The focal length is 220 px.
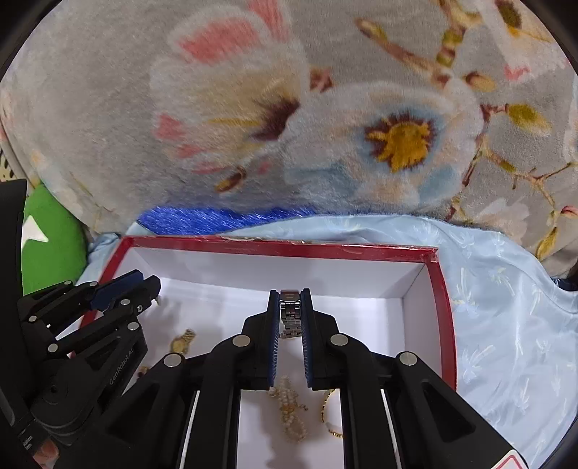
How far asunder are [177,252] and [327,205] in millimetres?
185

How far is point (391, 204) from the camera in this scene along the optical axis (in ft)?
0.811

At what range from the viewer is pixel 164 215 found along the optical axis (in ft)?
1.018

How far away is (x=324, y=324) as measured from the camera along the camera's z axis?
0.086m

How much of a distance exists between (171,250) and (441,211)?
334 mm

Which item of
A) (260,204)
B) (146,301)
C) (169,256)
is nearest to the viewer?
(146,301)

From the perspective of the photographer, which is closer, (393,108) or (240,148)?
(393,108)

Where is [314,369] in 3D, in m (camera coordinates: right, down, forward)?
(0.008, 0.041, 0.064)

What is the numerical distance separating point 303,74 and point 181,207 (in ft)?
0.848

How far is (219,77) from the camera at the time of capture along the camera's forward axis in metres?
0.145

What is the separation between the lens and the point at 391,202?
0.245m

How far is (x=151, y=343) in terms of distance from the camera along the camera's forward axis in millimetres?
218

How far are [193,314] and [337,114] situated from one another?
26.3cm

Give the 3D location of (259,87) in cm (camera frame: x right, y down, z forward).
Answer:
(-2.5, -13.0, 15.5)

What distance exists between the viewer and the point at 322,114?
174 millimetres

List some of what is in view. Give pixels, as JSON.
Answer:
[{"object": "silver link bracelet", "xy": [290, 314]}, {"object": "thin gold chain", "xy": [327, 411]}]

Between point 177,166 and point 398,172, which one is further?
point 177,166

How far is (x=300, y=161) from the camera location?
225 mm
